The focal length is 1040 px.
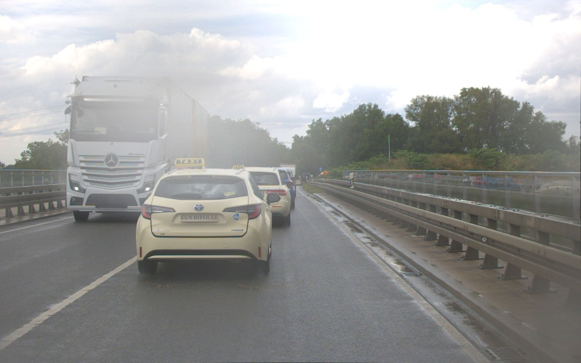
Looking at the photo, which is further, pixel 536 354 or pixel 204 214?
pixel 204 214

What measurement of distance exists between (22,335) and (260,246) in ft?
14.4

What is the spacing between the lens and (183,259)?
12.8 m

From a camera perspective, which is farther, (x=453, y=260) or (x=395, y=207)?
(x=395, y=207)

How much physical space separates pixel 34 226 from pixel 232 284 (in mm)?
12969

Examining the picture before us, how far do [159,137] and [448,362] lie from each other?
21.1 metres

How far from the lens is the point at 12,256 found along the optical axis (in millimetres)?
16591

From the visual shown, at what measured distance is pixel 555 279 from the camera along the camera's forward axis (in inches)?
374

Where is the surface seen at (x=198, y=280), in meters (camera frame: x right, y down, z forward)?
(-1.15, 1.30, 13.23)

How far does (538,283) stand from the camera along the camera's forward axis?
39.3 ft

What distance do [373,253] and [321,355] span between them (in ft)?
30.5

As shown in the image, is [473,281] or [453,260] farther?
[453,260]

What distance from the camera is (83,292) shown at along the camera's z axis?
11875mm

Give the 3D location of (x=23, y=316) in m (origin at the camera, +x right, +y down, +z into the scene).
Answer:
(-2.58, 1.34, 10.10)

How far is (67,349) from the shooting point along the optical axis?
8.39 m

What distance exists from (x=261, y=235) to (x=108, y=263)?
3.39 m

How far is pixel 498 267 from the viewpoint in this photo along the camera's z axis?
13654mm

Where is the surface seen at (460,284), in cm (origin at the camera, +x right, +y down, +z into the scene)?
(202, 125, 1224)

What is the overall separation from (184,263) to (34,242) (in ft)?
24.8

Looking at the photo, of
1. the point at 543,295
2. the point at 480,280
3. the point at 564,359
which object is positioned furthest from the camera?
the point at 480,280

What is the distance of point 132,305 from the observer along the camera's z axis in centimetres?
1101

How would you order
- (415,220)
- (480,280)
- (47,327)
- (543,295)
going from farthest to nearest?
(415,220) > (480,280) > (543,295) > (47,327)

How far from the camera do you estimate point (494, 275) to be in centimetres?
1317
